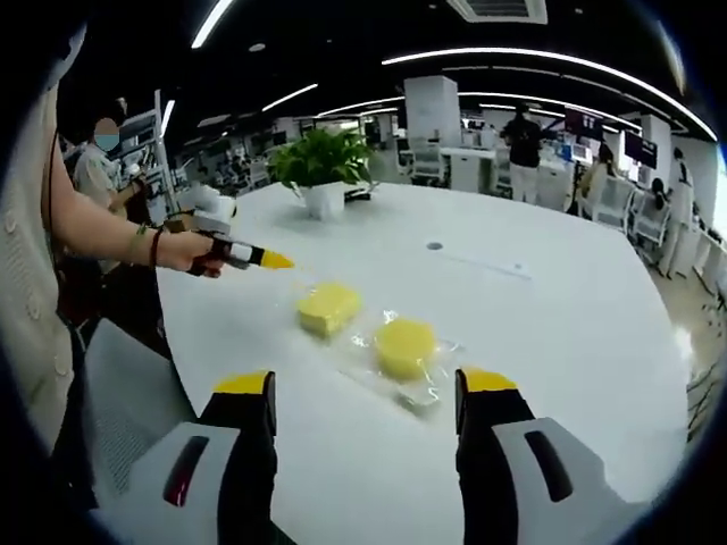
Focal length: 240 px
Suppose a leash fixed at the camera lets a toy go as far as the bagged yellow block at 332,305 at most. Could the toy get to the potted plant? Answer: no
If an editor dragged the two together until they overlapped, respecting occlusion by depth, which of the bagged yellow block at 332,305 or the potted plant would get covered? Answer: the potted plant
